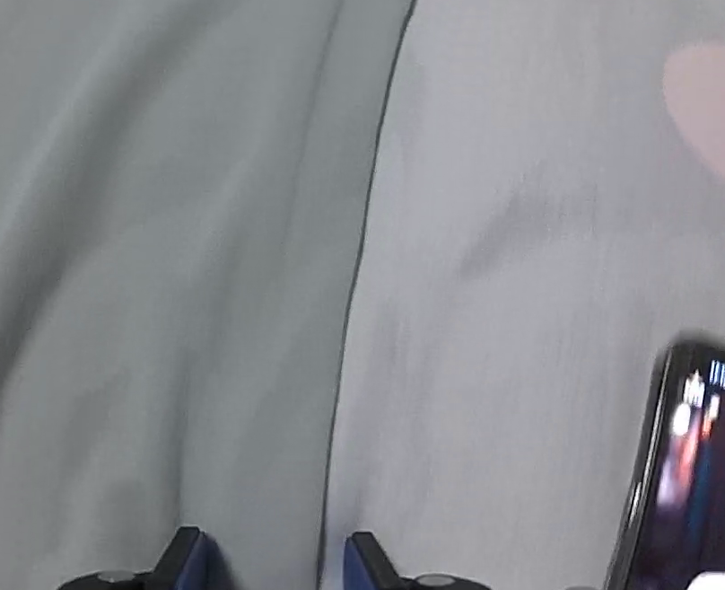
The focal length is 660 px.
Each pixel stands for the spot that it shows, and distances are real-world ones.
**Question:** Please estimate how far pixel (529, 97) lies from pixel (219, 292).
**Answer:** About 110 mm.

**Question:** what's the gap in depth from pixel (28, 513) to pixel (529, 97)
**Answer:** Around 46 mm deeper.

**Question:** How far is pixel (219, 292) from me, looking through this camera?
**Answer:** The depth is 173 mm.

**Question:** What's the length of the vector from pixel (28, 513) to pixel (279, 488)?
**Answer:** Around 67 mm, point to point.

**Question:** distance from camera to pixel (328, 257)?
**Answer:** Estimated at 177 mm.

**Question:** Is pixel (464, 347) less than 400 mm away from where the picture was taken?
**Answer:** Yes

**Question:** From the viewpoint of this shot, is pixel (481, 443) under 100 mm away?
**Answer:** No

